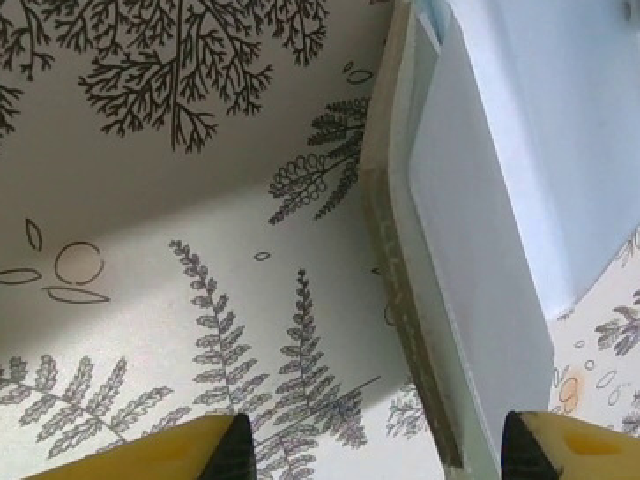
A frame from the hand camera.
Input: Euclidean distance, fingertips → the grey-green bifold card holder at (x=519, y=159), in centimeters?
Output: 8.5
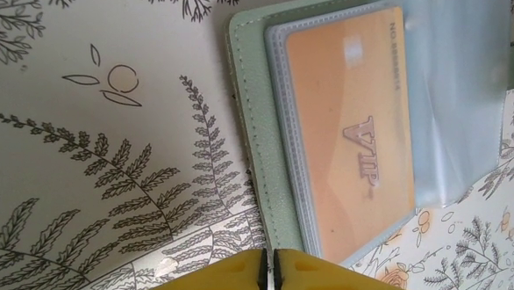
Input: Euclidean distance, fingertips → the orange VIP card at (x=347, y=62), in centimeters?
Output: 6.8
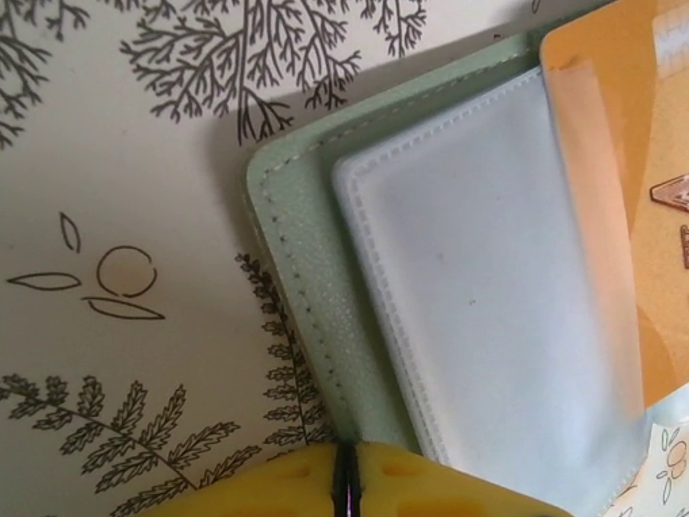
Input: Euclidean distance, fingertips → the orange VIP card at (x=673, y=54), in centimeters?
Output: 9.1
